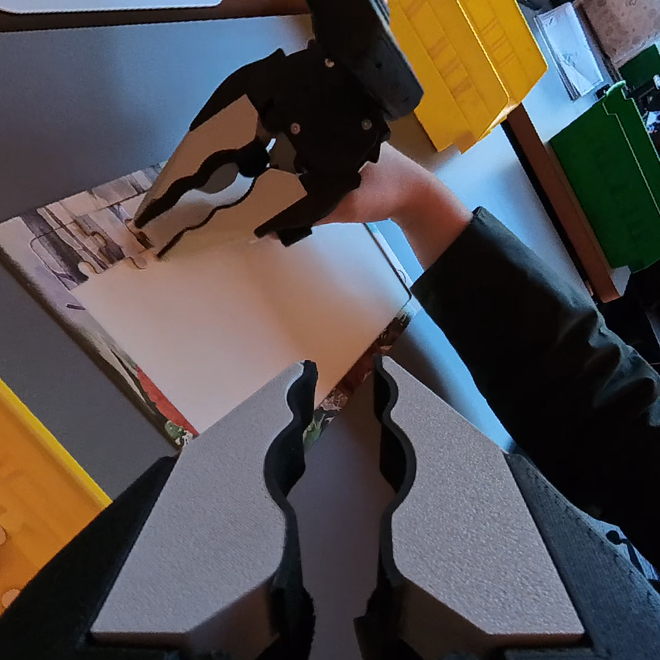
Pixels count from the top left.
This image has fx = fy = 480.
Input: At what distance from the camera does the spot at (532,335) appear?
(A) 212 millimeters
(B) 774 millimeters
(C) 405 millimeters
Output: C
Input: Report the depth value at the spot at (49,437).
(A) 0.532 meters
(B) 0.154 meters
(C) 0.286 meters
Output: B
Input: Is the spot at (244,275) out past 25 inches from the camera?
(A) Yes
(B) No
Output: B
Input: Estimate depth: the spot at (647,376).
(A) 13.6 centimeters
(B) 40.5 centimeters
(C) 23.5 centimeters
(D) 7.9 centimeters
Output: B
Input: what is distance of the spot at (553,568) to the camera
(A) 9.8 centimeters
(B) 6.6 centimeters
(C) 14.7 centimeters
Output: B
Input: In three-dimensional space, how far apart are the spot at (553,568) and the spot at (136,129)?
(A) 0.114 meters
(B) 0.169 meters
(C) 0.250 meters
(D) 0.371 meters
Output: D
